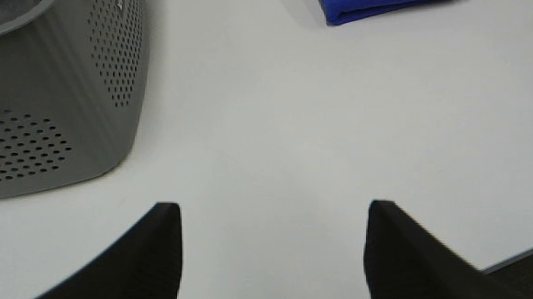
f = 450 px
Q: side-to-side offset of the basket at (63, 90) from fingertips
A: Left by 0.158 m
Q: How far forward, along the gripper's axis, is the basket at (63, 90) from the tips of the jaws?
A: Approximately 0.238 m
